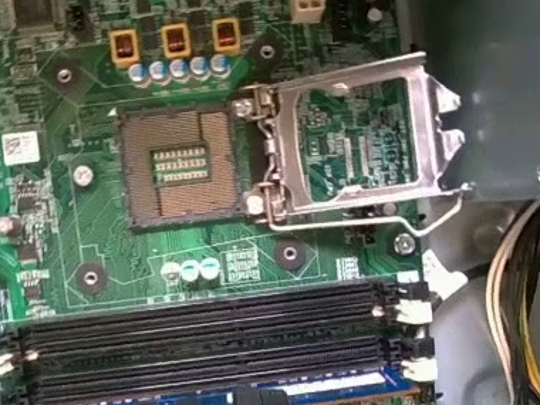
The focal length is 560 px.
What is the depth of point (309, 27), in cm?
20.6
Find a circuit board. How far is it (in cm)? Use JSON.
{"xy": [107, 263], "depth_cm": 21.1}
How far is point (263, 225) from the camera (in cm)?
21.1
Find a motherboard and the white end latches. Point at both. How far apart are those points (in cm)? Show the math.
Motherboard: pixel (50, 191), depth ~ 20.9 cm
White end latches: pixel (417, 367), depth ~ 19.7 cm
Offset across the image ~ 14.7 cm
Depth offset = 20.9 - 19.7 = 1.2 cm
Distance = sqrt(offset across the image**2 + depth offset**2) = sqrt(14.7**2 + 1.2**2) = 14.7 cm
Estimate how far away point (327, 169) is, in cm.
21.0
